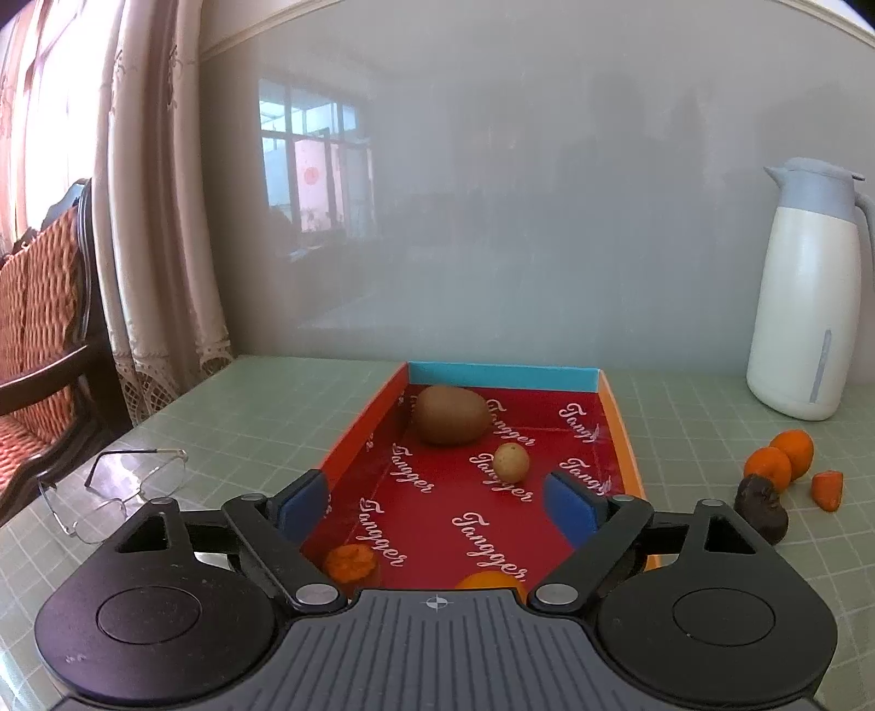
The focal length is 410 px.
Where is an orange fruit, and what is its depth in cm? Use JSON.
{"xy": [770, 462], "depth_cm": 21.1}
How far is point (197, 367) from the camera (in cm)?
58.4
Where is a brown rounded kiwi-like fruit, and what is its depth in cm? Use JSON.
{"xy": [448, 415], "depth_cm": 30.6}
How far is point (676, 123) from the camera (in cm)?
33.6
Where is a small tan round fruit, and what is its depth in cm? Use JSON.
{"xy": [512, 458], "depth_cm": 26.8}
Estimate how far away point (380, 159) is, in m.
0.456
